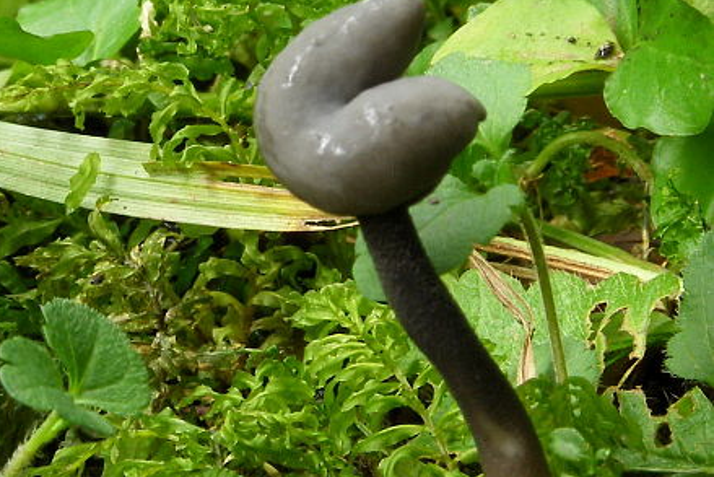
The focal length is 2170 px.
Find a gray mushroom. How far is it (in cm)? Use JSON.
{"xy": [379, 183], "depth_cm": 14.4}
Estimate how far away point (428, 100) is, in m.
0.14
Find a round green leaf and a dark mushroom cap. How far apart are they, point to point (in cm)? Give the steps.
Round green leaf: pixel (534, 35), depth: about 19.4 cm
Dark mushroom cap: pixel (361, 111), depth: about 14.4 cm
Offset in the image plane: about 2.2 cm
Depth offset = 19.4 - 14.4 = 5.0 cm
Straight-line distance = sqrt(offset in the image plane^2 + depth offset^2) = sqrt(2.2^2 + 5.0^2) = 5.5 cm
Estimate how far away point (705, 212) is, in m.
0.19
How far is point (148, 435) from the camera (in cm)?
18.2
